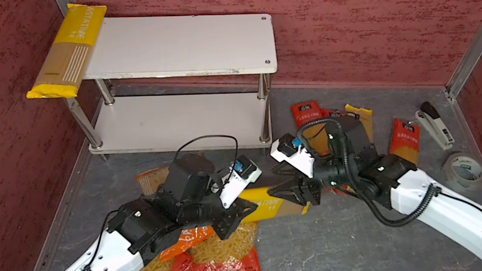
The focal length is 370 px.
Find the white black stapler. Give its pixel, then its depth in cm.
(426, 114), 111.7 cm
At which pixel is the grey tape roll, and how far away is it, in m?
(463, 171), 1.030 m
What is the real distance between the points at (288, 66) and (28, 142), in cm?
75.6
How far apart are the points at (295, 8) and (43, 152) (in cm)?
77.0
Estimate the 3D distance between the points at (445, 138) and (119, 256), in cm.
93.9
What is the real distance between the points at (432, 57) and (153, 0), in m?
0.872
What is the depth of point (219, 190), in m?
0.670
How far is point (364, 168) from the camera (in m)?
0.626
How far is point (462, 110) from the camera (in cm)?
124.4
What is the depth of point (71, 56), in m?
0.773
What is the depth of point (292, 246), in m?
0.897
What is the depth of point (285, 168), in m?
0.757
